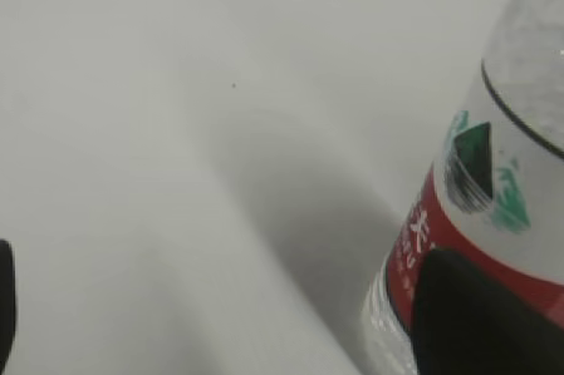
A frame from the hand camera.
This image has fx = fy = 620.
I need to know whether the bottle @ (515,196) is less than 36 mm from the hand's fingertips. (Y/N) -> N
